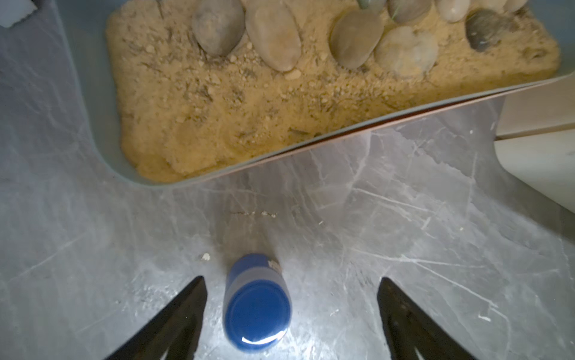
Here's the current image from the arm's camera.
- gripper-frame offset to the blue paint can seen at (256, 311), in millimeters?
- left 16 mm; down 9 mm; back 5 mm
